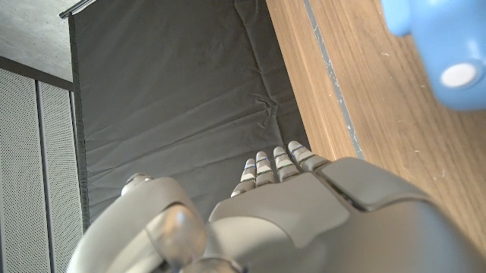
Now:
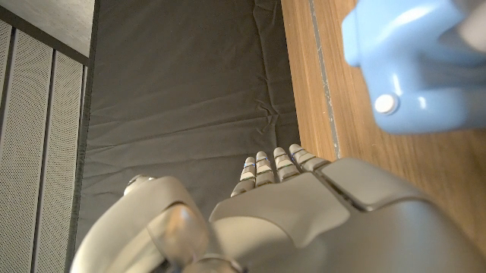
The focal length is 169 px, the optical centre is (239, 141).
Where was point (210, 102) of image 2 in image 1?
[206, 105]
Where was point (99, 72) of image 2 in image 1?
[87, 95]
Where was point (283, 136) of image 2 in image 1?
[287, 126]
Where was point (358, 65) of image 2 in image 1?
[407, 32]
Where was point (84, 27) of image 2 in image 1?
[63, 52]
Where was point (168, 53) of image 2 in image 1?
[154, 62]
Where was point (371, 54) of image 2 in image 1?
[436, 13]
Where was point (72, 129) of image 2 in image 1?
[69, 158]
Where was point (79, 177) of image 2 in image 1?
[85, 206]
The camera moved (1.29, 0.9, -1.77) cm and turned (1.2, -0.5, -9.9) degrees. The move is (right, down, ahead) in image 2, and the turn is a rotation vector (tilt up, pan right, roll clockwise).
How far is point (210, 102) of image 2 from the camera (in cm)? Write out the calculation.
In image 1: (206, 105)
Lens distortion: small
With the camera's turn undone = (206, 105) rotated by (-1.2, 0.5, 9.9) degrees = (214, 104)
Disparity in x = 214 - 210 = 4 px, too small to triangulate
Estimated depth ≈ 61.2 cm
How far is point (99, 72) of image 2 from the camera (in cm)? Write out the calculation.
In image 1: (87, 95)
Lens distortion: small, but non-square pixels can throw off triangulation
Estimated depth ≈ 75.5 cm
